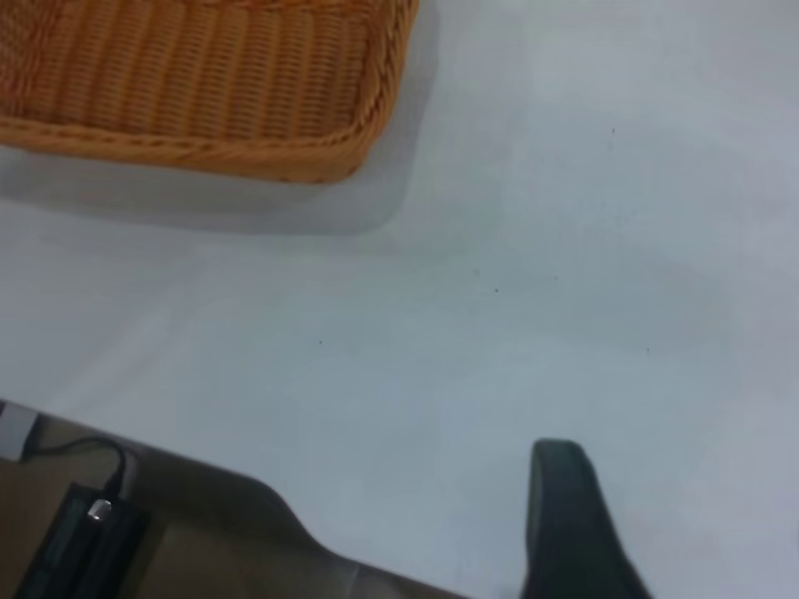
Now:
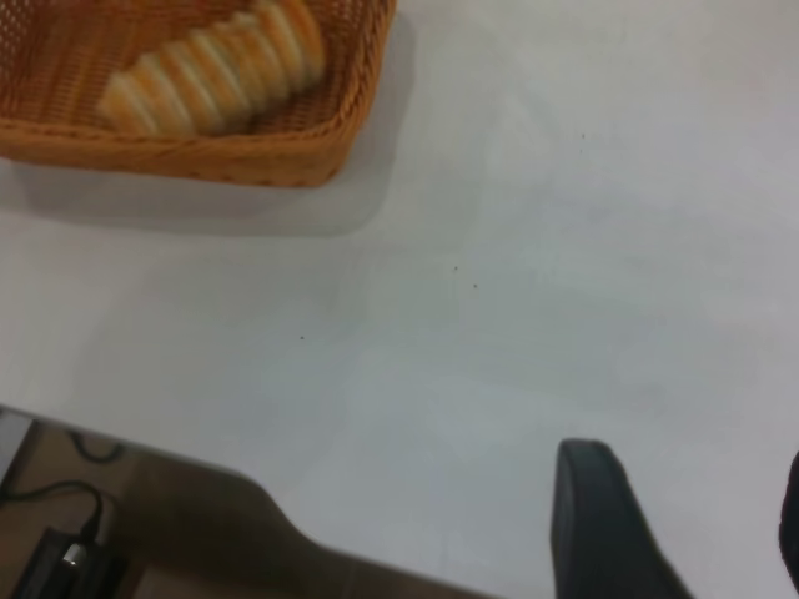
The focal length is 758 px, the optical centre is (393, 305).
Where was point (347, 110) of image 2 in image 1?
[367, 115]
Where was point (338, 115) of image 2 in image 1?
[358, 120]
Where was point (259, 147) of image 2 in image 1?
[276, 154]
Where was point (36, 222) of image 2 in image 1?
[53, 215]
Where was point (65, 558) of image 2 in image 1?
[90, 513]
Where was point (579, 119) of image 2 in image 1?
[610, 112]
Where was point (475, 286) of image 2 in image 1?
[496, 290]
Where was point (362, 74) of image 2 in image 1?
[384, 74]
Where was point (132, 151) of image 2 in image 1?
[148, 155]
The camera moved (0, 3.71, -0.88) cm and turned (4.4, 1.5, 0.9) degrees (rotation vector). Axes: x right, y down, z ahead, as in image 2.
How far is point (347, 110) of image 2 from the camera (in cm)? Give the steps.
Match in image 1: (367, 115)
Lens distortion: small
Without the rotation = (367, 115) rotated by (-4.4, -1.5, -0.9) degrees = (345, 176)
Disparity in y = 176 − 110 = 66 px
Pixels from centre = 176 − 305 = -129 px
Depth = (focal length × move down − pixels from centre × move ahead) ÷ disparity = (758 × 3.71 − (-129) × (-0.88)) ÷ 66 = (2812.18 − 113.52) ÷ 66 = 2698.66 ÷ 66 = 40.9 cm
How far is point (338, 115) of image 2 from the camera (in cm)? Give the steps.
Match in image 1: (358, 120)
Lens distortion: small
Without the rotation = (358, 120) rotated by (-4.4, -1.5, -0.9) degrees = (336, 181)
Disparity in y = 181 − 115 = 66 px
Pixels from centre = 181 − 305 = -124 px
Depth = (focal length × move down − pixels from centre × move ahead) ÷ disparity = (758 × 3.71 − (-124) × (-0.88)) ÷ 66 = (2812.18 − 109.12) ÷ 66 = 2703.06 ÷ 66 = 41.0 cm
